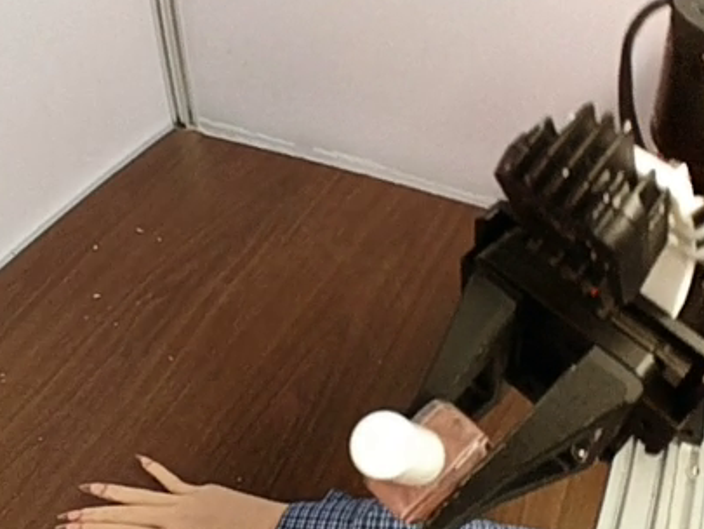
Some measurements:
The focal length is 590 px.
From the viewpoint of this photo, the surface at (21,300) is 603 mm away.
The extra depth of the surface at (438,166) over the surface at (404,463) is 625 mm.
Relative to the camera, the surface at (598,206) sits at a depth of 111 mm.
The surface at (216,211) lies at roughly 711 mm from the camera.
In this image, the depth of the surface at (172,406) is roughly 501 mm.
